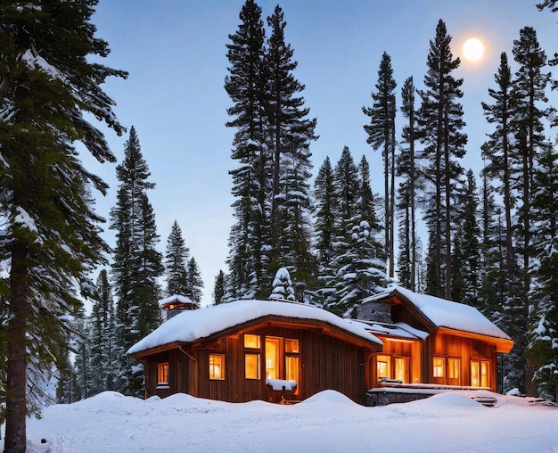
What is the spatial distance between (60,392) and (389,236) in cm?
3916

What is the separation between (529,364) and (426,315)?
19.3 ft

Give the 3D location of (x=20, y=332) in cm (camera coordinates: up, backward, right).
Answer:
(-184, -941, -452)

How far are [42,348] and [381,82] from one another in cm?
3606

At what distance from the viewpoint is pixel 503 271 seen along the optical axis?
37.3 m

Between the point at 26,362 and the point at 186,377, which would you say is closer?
the point at 26,362

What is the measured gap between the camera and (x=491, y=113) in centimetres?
3625

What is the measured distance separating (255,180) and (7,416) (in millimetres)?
27704

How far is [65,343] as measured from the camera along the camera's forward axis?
34.4ft

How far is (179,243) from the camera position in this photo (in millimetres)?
49438

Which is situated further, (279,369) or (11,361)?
(279,369)

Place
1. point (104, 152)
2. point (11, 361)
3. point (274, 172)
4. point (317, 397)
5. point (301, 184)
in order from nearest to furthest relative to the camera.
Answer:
1. point (11, 361)
2. point (104, 152)
3. point (317, 397)
4. point (274, 172)
5. point (301, 184)

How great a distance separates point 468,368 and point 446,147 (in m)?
14.7

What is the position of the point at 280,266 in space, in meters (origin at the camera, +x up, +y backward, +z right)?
(-2.31, -31.41, 0.08)

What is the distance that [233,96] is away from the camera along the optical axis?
1362 inches

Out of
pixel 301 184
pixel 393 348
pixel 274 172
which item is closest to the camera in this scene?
pixel 393 348

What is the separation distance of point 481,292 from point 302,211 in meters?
15.1

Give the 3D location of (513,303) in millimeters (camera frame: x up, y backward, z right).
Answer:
(-4642, -32438, 14140)

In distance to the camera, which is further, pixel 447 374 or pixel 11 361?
pixel 447 374

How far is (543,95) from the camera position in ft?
111

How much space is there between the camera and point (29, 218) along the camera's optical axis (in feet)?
31.2

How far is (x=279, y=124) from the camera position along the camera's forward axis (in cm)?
3441

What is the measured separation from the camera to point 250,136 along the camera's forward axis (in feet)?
113
